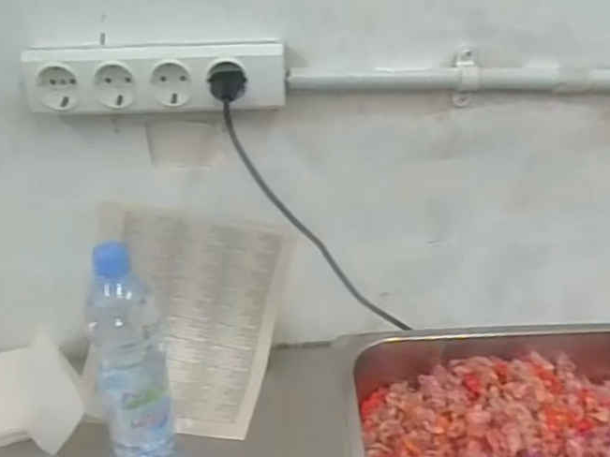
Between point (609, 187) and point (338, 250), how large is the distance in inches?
12.59

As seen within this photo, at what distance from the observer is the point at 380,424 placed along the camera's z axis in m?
0.562

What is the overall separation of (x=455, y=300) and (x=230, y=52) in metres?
0.421

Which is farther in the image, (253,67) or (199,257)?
(199,257)

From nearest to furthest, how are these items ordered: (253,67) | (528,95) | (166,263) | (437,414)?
(437,414)
(253,67)
(528,95)
(166,263)

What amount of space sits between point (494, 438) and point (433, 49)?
36.6 cm

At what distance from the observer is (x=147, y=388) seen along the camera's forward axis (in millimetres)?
608

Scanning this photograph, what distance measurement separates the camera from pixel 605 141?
2.348ft

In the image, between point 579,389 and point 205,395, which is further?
point 205,395

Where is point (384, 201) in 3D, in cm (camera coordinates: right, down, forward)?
(9.0, -3.0, 73.1)

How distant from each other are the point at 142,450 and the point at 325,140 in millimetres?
373

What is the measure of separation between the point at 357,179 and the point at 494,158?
153mm

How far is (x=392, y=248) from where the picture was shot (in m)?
0.765

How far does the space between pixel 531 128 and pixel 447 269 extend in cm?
19.5

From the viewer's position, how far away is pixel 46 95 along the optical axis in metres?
0.594

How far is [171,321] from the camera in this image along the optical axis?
0.791 metres

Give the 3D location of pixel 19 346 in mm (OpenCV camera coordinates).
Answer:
(-351, 145, 785)

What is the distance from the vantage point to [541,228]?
2.530ft

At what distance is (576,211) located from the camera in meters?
0.763

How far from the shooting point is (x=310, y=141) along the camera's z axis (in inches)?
26.81

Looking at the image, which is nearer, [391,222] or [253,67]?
[253,67]

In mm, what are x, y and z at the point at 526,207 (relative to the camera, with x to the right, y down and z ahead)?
(257, -25, 755)

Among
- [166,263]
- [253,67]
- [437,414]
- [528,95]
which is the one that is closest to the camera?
[437,414]
